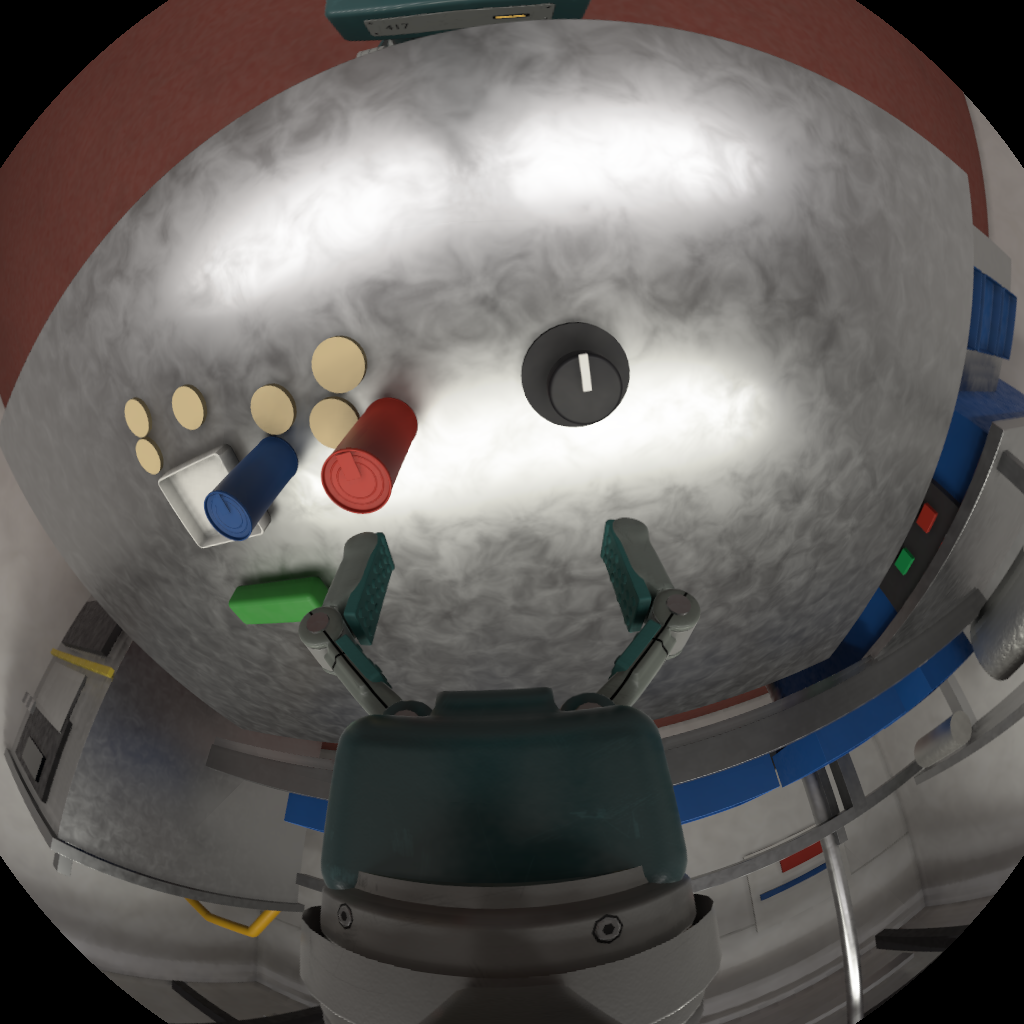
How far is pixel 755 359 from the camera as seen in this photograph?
33.6 cm

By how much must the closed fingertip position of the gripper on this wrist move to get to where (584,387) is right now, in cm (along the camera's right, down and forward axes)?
(6.8, -11.7, 18.4)

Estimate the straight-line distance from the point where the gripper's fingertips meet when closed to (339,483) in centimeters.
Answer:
21.5

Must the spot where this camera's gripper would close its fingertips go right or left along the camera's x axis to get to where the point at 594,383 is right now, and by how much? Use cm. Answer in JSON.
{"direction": "right", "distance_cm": 7.7}

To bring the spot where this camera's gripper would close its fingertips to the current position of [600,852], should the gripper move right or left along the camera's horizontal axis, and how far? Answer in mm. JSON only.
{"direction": "right", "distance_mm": 17}

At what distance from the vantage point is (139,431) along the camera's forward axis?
331 millimetres

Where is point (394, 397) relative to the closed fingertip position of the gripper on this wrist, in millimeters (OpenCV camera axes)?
(-116, -128, 239)

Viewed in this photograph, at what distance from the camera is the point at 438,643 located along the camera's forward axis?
2.020 ft

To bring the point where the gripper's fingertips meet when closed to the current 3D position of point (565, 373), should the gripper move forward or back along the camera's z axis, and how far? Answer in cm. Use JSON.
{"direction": "forward", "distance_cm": 18.0}

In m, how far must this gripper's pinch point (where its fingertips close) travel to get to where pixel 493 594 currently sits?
0.436

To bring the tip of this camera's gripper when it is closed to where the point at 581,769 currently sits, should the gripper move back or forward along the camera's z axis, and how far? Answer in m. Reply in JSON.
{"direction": "back", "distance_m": 0.074}

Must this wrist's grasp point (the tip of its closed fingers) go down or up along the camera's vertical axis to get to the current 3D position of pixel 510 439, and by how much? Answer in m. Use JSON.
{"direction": "up", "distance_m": 0.088}

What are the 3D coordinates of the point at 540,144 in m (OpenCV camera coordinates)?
(0.025, -0.324, 0.213)

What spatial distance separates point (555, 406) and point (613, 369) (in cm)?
6.1

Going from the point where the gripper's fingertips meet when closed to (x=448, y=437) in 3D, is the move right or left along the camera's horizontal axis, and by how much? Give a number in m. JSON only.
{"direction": "left", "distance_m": 0.063}

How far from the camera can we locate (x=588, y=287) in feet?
0.982

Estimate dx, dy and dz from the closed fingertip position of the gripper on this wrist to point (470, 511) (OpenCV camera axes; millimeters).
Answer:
(-45, -10, 329)

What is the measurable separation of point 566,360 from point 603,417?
64 millimetres

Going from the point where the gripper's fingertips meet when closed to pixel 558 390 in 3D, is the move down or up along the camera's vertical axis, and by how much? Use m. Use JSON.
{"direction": "up", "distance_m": 0.115}
